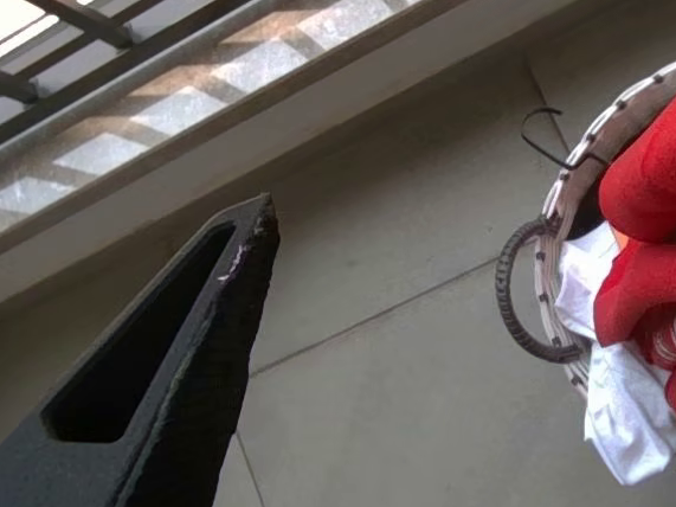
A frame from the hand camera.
pixel (147, 179) distance from lens: 103.3 cm
measured distance pixel (515, 166) to pixel (266, 79): 37.3 cm
pixel (515, 166) depth estimate: 105.8 cm
pixel (562, 444)/pixel (322, 25) closer to camera: pixel (322, 25)
camera-to-pixel (380, 427) distance: 111.5 cm
